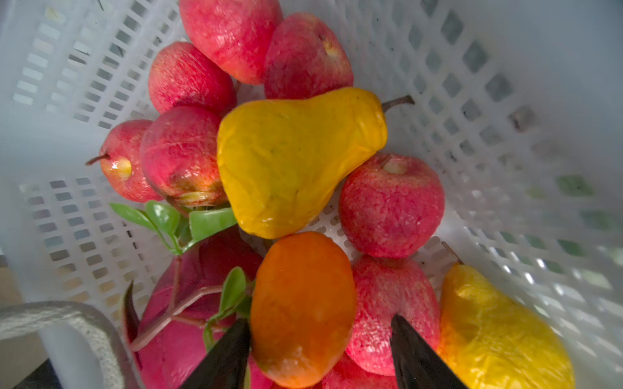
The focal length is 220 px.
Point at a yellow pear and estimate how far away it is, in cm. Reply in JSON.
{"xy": [296, 158], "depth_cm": 8.8}
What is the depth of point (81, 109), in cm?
16.6
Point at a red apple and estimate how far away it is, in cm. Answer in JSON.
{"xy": [388, 303], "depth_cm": 10.8}
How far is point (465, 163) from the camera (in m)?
0.10
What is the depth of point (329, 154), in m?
0.09
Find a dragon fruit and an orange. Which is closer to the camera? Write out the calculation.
Dragon fruit: at (167, 350), depth ≈ 11.2 cm
Orange: at (303, 303), depth ≈ 7.5 cm
Comparison: 7.5 < 11.2
Answer: orange
